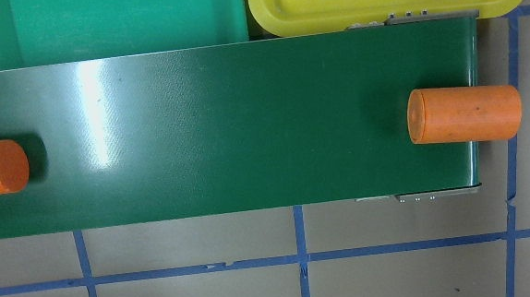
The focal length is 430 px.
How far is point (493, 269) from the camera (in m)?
0.50
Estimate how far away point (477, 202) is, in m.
0.48
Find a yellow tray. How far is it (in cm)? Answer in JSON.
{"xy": [292, 1], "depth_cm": 42.4}
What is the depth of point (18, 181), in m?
0.37
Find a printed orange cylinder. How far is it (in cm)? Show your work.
Position in the image: (483, 112)
Edges: (407, 117), (520, 111)
Size in the image = sqrt((520 - 407)^2 + (117 - 111)^2) = 113 px
Physical size ≈ 9.0 cm
Distance = focal length * physical size / size in the image = 430 * 9.0 / 113 = 34.2 cm
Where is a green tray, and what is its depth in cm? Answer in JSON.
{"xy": [62, 15], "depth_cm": 42.2}
